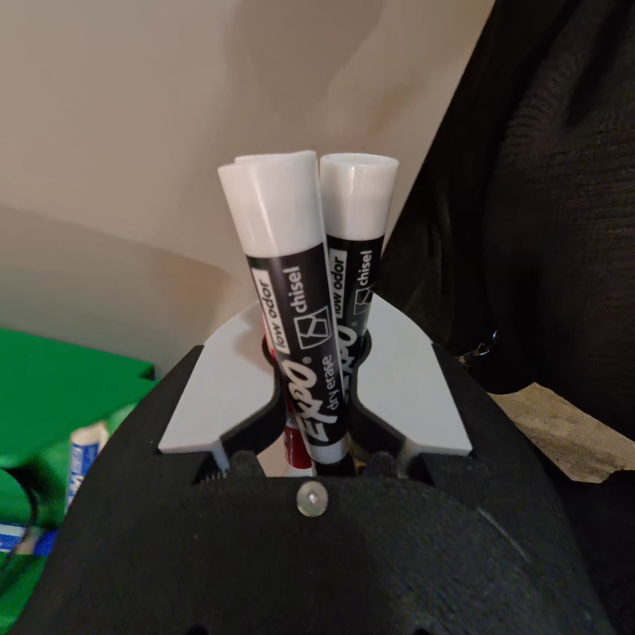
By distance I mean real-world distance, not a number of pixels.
[INFO] d(the spot at pixel (489, 83), the spot at pixel (250, 291)): 23.0 centimetres
[INFO] Distance (the spot at pixel (582, 318), the spot at pixel (621, 240)): 5.2 centimetres
[INFO] closer: the spot at pixel (17, 359) or the spot at pixel (489, 83): The spot at pixel (17, 359)
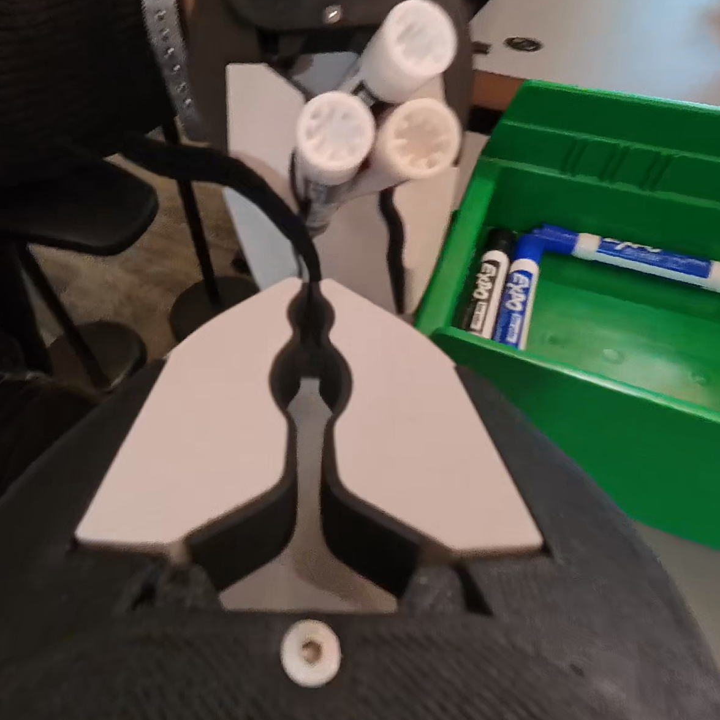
[INFO] d(the spot at pixel (10, 95), the spot at pixel (690, 421)): 34.3 centimetres
[INFO] Distance (the spot at pixel (112, 334), the spot at pixel (380, 463)): 121.4 centimetres
[INFO] closer: the spot at pixel (693, 508) or the spot at pixel (137, 376): The spot at pixel (137, 376)
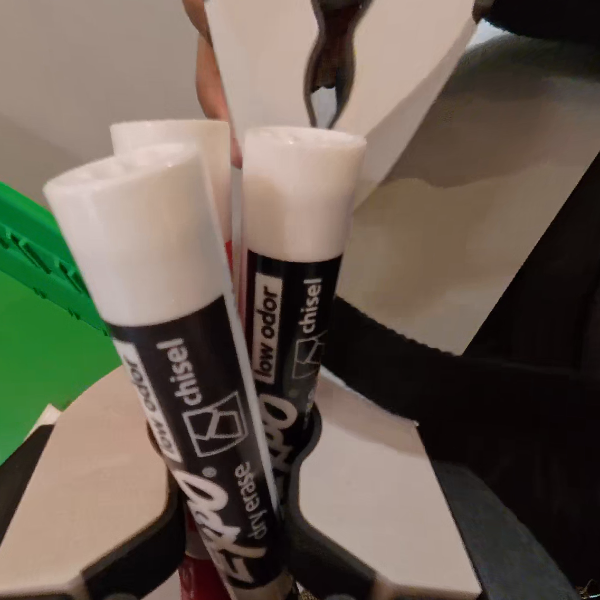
[INFO] d(the spot at pixel (382, 547), the spot at pixel (234, 312)): 4.4 centimetres
[INFO] Distance (the spot at pixel (556, 266), the spot at pixel (500, 35)): 15.4 centimetres
[INFO] closer: the spot at pixel (556, 266) or the spot at pixel (398, 491): The spot at pixel (398, 491)
